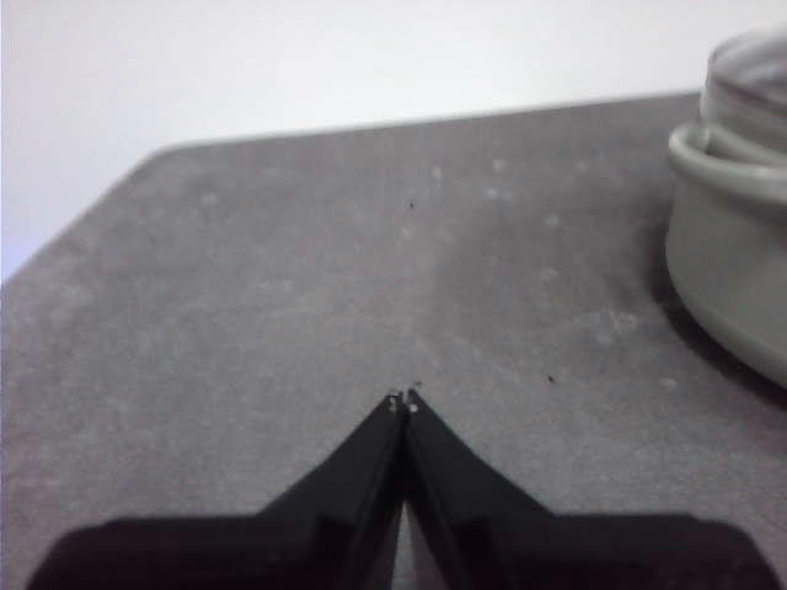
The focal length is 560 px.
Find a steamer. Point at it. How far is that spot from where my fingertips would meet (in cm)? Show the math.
Where the fingertips would meet: at (402, 408), depth ~ 13.3 cm
Steamer: at (732, 263), depth ~ 26.1 cm
Ahead = object depth - fingertip depth = 26.1 - 13.3 = 12.8 cm
Right of the fingertips ~ 15.3 cm
Down from the fingertips ~ -4.2 cm
Straight-line distance = sqrt(ahead**2 + right**2 + down**2) = sqrt(12.8**2 + 15.3**2 + (-4.2)**2) = 20.4 cm
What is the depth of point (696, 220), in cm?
28.2
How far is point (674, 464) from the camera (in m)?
0.250
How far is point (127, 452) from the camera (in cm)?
29.0
